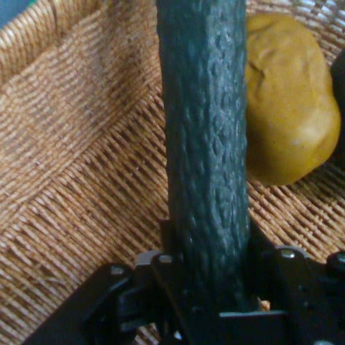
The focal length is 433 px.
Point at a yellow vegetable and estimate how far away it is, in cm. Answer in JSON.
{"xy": [288, 101], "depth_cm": 20.1}
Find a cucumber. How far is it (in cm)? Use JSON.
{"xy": [204, 143], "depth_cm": 15.0}
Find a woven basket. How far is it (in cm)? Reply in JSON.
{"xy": [43, 180], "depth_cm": 23.1}
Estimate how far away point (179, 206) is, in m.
0.16
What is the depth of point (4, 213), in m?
0.22
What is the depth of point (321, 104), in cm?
20.1
